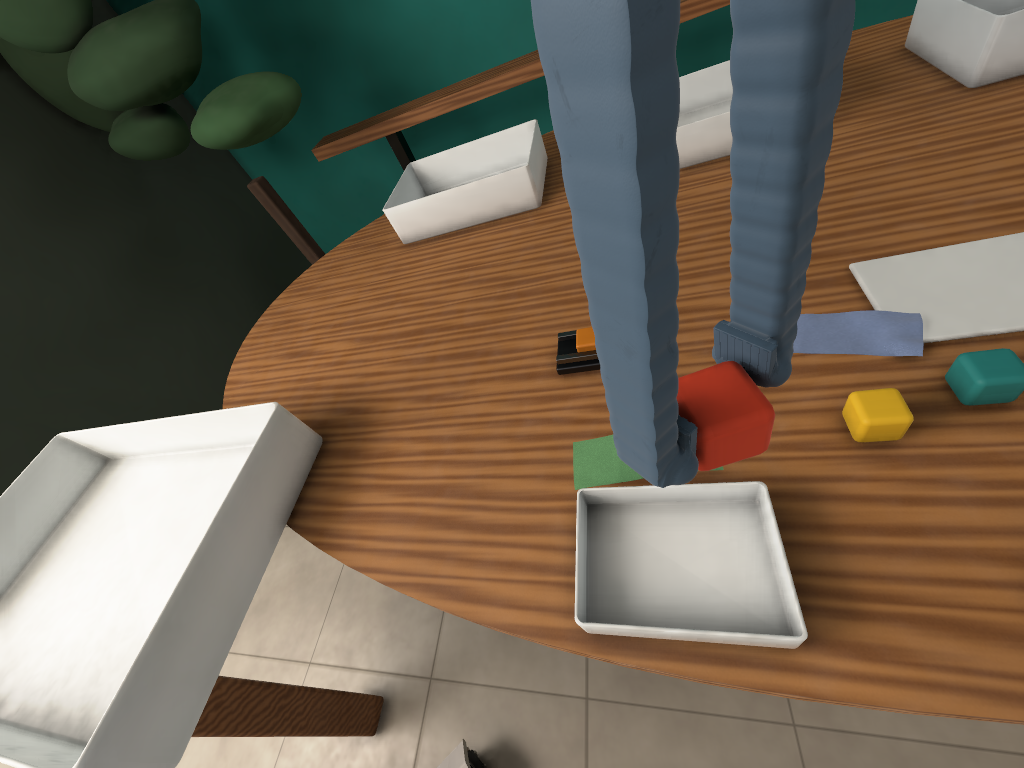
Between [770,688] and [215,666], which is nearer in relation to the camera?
[770,688]

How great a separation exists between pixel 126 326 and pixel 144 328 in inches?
2.56

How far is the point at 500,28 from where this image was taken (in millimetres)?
1757

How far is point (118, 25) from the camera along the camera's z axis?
1195mm

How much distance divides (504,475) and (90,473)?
44.37 inches

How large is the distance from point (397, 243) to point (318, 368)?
0.51 meters

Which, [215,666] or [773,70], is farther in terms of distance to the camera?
[215,666]

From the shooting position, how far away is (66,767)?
1.629 ft

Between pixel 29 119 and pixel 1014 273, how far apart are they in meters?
2.79

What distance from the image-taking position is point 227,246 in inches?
87.75

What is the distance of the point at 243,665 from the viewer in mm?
1424

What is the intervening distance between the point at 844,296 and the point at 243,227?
272.9cm

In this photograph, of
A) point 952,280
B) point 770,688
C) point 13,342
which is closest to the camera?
point 770,688

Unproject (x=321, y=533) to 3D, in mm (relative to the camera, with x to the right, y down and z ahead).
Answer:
(-326, 256, 715)

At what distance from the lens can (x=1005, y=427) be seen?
476 millimetres

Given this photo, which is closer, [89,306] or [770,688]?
[770,688]

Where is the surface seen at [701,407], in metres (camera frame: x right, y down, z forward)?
(0.114, 0.014, 0.252)

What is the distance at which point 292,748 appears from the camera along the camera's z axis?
121.2cm

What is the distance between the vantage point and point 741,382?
0.25 m

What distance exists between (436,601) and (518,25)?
2.15 meters

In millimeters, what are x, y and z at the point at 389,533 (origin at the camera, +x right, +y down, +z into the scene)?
(-196, 239, 669)

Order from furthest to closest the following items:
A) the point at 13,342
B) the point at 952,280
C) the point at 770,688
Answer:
the point at 13,342
the point at 952,280
the point at 770,688

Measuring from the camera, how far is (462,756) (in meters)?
0.97
